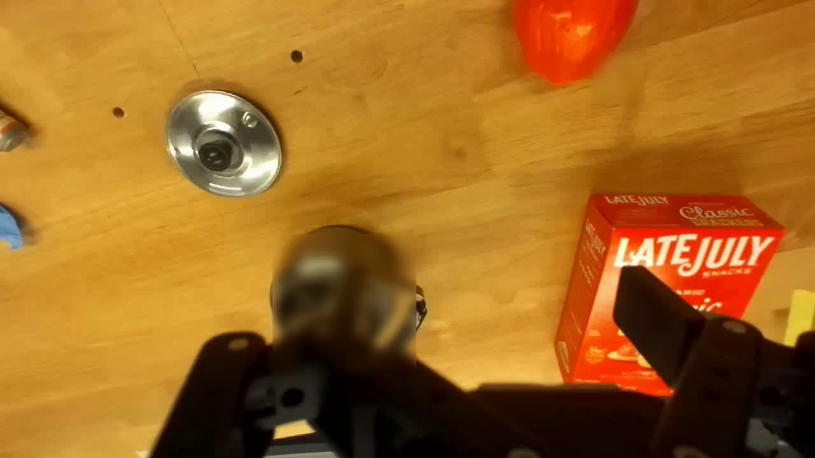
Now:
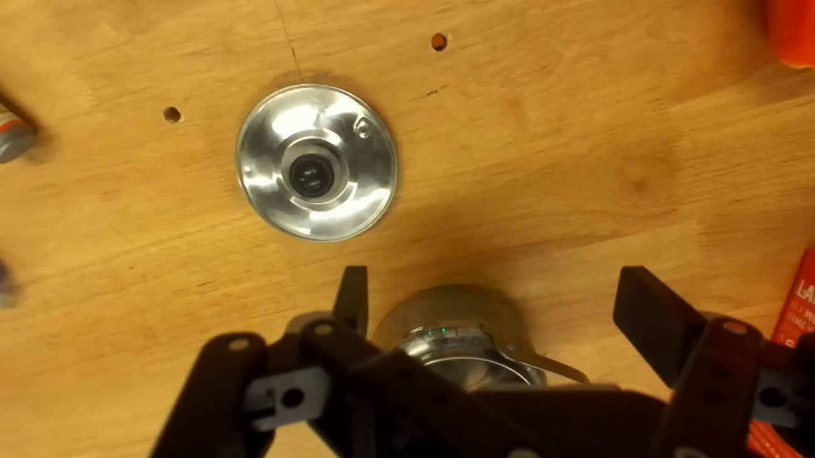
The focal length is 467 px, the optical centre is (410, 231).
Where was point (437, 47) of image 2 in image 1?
[295, 60]
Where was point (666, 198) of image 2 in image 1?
[481, 161]
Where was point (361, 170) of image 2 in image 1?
[252, 149]
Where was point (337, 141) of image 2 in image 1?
[232, 130]
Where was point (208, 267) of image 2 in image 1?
[162, 215]
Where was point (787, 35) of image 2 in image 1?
[524, 54]
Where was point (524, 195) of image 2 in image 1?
[376, 161]
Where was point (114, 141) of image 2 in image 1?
[82, 131]
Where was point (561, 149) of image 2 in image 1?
[398, 129]
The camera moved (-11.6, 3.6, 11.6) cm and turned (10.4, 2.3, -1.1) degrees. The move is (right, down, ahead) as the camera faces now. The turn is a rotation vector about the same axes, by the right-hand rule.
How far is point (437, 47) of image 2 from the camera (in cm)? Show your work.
Same point in image 1: (295, 60)
Lens distortion: small
With the camera's turn undone = (295, 60) rotated by (-10.4, -2.3, 1.1) degrees = (283, 148)
Parallax in x = 283 - 437 = -154 px
Pixels from centre = 283 - 410 = -127 px
Depth = (focal length * move right - pixels from centre * move ahead) / parallax = (467 * (-11.6) - (-127) * 11.6) / (-154) = (-5417.2 - (-1473.2)) / (-154) = -3944 / (-154) = 25.6 cm
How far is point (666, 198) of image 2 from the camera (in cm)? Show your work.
Same point in image 1: (481, 161)
Lens distortion: small
With the camera's turn undone = (481, 161) rotated by (-10.4, -2.3, 1.1) degrees = (462, 248)
Parallax in x = 462 - 666 = -204 px
Pixels from centre = 462 - 410 = 52 px
Depth = (focal length * move right - pixels from centre * move ahead) / parallax = (467 * (-11.6) - 52 * 11.6) / (-204) = (-5417.2 - 603.2) / (-204) = -6020.4 / (-204) = 29.5 cm
